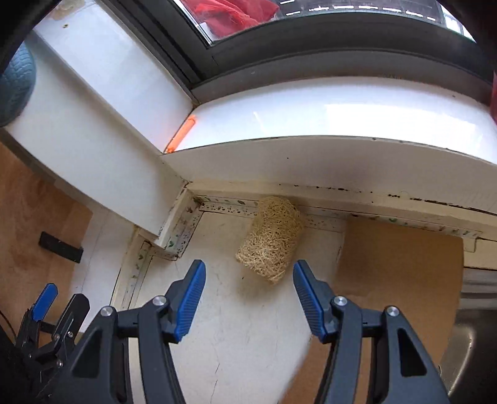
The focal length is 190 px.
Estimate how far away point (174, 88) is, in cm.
24.0
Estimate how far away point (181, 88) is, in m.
0.250
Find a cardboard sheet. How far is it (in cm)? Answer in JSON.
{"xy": [408, 268], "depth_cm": 13.6}
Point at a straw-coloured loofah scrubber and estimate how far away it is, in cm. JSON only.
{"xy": [270, 244], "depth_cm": 18.7}
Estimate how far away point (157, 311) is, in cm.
6.8
